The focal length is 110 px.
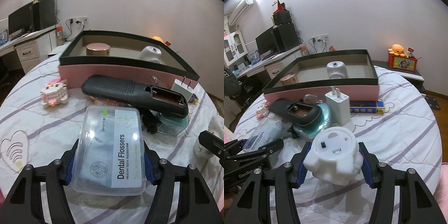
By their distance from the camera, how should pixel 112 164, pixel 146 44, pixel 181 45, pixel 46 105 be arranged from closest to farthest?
pixel 112 164 < pixel 46 105 < pixel 146 44 < pixel 181 45

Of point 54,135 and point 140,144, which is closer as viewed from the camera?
point 140,144

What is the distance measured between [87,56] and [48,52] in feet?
3.71

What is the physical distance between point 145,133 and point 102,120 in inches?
2.72

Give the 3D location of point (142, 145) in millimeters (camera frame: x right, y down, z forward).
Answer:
(27, 29, 86)

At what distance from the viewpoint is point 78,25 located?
0.91m

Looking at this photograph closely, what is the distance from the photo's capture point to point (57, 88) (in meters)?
0.13

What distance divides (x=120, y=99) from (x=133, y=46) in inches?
11.60

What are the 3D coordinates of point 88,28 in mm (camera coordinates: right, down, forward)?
(-269, -1004, 963)

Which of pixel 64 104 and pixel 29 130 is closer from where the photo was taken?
pixel 29 130

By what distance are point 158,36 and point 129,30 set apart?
37.9 centimetres

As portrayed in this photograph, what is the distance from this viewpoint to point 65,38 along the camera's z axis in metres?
1.02

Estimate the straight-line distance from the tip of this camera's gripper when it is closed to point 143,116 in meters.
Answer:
0.06

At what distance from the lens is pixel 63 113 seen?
0.449ft

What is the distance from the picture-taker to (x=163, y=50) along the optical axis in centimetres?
28.9

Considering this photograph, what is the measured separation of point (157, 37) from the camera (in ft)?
2.92

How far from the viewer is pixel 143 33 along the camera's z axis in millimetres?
996

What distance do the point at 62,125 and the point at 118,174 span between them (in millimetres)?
94

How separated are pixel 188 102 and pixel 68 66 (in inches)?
9.72

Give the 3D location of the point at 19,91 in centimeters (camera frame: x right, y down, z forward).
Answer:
(-18.4, -4.2, 15.0)

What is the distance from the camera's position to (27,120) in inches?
4.70

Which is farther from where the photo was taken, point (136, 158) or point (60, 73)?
point (60, 73)

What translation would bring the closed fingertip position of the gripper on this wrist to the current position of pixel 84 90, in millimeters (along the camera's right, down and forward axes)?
(-32, -65, 3)

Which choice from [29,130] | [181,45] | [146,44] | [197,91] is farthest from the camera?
[181,45]

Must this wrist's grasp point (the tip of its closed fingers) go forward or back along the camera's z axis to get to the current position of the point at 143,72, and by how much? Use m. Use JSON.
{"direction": "forward", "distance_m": 0.029}

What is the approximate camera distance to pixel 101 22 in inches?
35.52

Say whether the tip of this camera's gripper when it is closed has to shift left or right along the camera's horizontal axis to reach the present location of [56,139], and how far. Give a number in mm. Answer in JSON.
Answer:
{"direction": "left", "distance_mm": 63}
